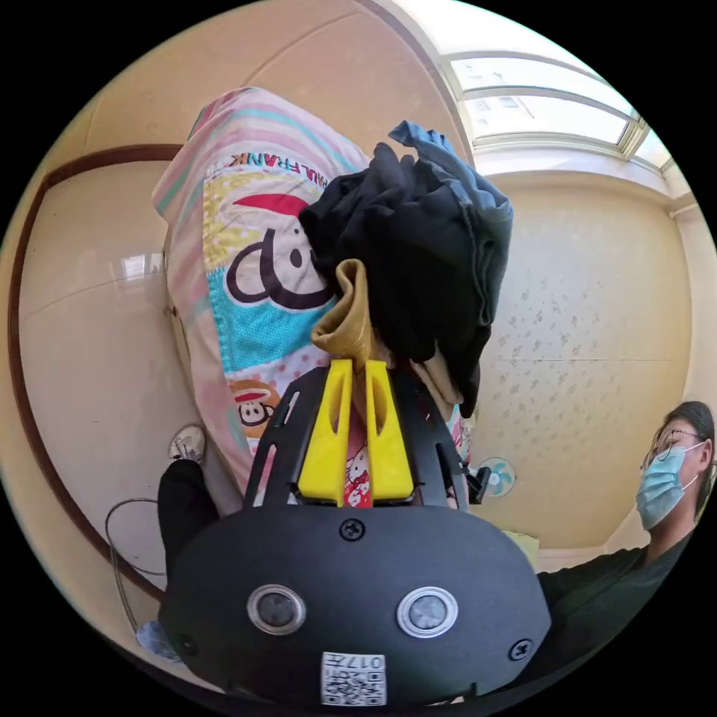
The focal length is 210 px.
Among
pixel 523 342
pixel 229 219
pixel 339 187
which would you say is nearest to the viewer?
pixel 229 219

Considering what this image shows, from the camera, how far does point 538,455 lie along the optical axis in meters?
1.53

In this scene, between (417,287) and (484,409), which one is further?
(484,409)

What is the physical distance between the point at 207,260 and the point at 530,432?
92.01 inches

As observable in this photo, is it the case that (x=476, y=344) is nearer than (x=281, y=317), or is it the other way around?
(x=281, y=317)

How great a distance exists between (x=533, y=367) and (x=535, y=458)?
37.42 inches

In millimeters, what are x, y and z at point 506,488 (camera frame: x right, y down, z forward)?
(1316, 1117, 1461)

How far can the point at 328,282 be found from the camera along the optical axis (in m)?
0.30

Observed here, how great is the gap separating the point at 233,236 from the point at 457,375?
49.2cm

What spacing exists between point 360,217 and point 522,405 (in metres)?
2.03

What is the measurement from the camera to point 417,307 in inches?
11.53

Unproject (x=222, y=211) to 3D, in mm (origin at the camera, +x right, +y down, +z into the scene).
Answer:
(-169, -187, 179)

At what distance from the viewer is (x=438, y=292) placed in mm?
264

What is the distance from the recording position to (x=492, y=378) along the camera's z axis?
65.45 inches

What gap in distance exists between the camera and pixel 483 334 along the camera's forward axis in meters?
0.35

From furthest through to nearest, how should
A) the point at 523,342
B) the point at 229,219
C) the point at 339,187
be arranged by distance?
the point at 523,342, the point at 339,187, the point at 229,219

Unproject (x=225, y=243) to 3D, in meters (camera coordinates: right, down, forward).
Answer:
(-0.161, -0.145, 0.191)

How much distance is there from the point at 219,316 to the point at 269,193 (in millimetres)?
176

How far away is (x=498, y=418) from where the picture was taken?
1.70 m

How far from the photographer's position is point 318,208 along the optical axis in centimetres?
25.0

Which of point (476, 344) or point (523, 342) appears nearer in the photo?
point (476, 344)

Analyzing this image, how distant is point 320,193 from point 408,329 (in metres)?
0.28

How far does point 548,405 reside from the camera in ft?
4.61
